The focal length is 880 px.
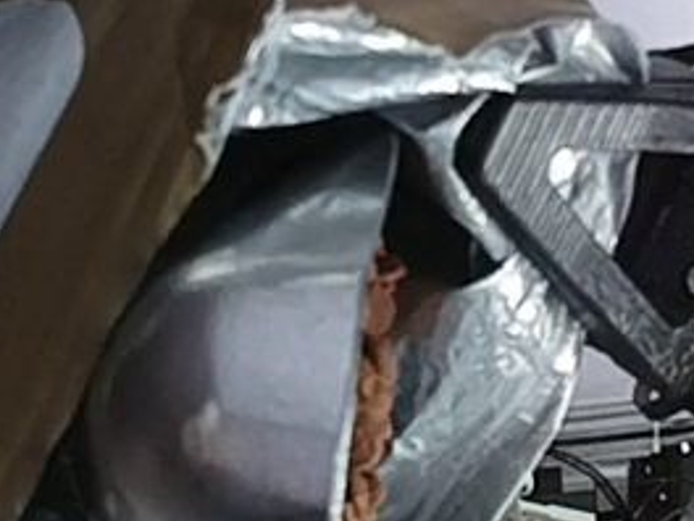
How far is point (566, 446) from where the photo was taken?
2.424 feet

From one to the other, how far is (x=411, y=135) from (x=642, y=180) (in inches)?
2.62

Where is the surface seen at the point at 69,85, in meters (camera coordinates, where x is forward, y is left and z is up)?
(0.109, 0.036, 0.022)

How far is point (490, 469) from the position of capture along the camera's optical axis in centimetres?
18.4

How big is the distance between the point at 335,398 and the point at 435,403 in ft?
0.286

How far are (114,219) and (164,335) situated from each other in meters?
0.015

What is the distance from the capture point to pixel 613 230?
167 mm

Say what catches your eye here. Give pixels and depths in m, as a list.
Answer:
- silver scoop (216, 414): 0.095 m

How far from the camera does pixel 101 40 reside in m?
0.110

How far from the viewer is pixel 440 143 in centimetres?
14.1

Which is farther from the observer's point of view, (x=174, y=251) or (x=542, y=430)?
(x=542, y=430)

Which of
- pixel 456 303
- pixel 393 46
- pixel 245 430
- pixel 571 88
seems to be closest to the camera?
pixel 245 430

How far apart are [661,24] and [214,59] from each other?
58.4cm

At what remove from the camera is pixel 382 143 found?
12.6 cm

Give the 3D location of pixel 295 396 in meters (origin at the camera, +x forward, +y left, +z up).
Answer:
(0.094, 0.005, -0.014)

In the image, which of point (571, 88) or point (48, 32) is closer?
point (48, 32)

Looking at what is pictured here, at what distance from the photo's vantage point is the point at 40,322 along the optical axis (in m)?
0.103

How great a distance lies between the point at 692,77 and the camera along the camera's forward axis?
172 mm
